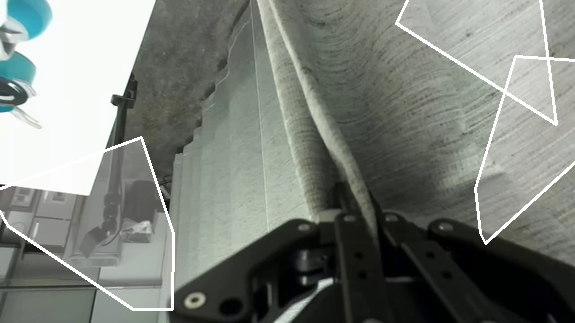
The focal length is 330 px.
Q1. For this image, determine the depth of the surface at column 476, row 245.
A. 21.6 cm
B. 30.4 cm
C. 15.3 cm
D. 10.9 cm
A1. D.

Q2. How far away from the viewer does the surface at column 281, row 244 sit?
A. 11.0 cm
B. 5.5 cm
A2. A.

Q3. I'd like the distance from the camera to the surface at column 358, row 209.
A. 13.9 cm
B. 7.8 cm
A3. A.

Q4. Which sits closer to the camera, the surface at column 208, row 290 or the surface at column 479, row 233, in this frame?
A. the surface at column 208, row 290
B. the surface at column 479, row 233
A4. A.

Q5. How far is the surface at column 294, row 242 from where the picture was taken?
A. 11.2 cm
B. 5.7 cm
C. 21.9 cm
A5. A.

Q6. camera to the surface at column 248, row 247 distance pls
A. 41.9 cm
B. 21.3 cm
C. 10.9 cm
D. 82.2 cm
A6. C.

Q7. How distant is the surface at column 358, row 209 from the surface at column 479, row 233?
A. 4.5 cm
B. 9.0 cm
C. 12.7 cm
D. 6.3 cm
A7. A.

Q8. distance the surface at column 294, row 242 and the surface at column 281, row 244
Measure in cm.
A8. 0.4 cm

